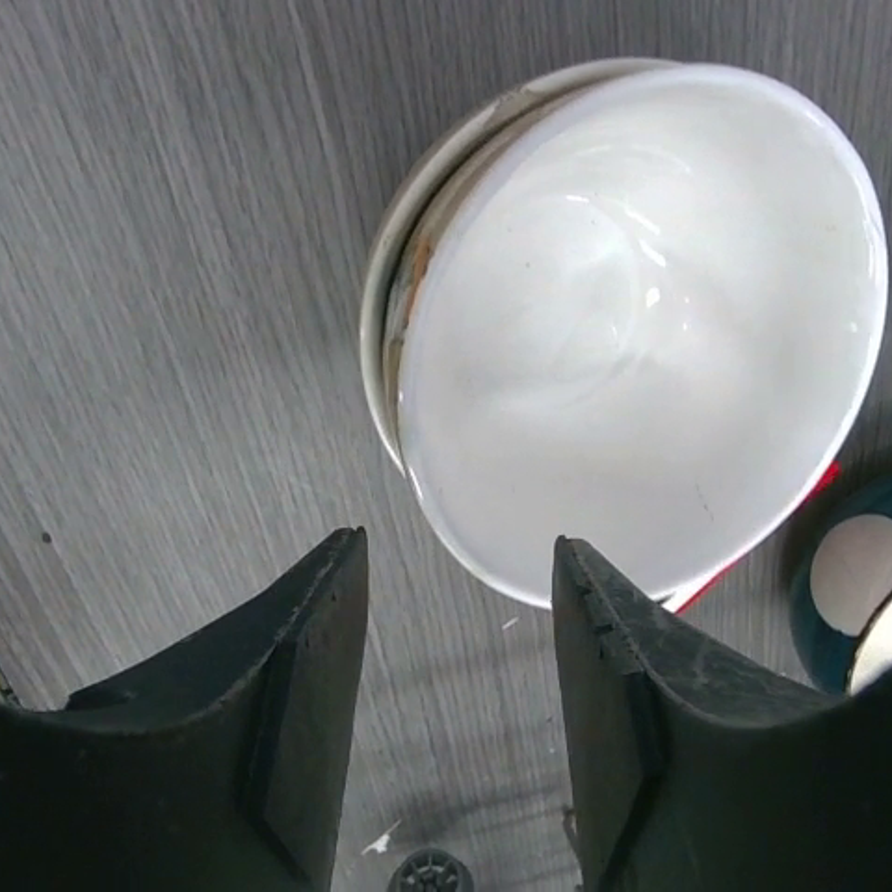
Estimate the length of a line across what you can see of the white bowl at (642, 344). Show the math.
Physical span ≈ 10.9 cm
Edges: (481, 579), (802, 98)
Span in pixels = √((802 − 481)² + (579 − 98)²) = 578 px
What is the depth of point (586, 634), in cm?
9.8
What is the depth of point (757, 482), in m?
0.19
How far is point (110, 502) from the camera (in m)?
0.24
